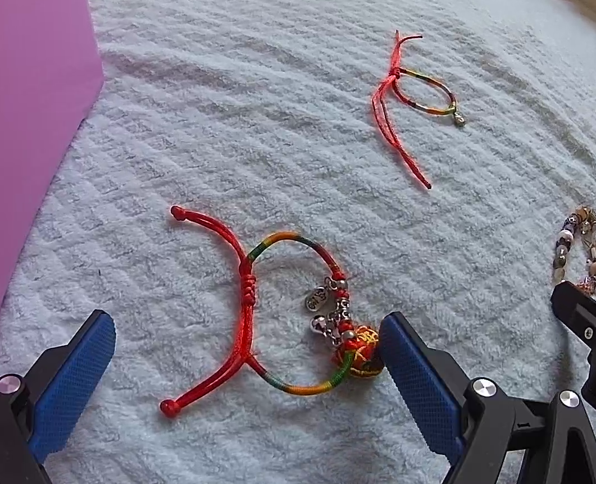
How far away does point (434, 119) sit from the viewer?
0.194m

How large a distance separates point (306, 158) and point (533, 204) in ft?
0.459

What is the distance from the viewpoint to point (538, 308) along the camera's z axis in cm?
13.8

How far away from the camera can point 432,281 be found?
0.140 metres

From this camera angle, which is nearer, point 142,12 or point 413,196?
point 413,196

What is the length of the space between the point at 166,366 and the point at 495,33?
42.5 cm

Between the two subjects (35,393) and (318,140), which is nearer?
(35,393)

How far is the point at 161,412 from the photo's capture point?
104 millimetres

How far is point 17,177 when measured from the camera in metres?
0.112

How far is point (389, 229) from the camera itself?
15.1 centimetres

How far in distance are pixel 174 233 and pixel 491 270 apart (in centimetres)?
14.6

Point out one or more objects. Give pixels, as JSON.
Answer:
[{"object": "charm bracelet", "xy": [281, 321]}]

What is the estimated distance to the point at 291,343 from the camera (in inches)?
4.83

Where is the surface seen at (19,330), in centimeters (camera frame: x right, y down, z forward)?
(-11.5, 4.1, 10.7)

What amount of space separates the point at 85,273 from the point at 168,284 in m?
0.039

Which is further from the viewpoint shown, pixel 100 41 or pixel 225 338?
pixel 100 41

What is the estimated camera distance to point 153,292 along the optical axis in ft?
0.413

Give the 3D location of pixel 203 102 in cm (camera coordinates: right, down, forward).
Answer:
(-5.4, -8.1, 18.2)
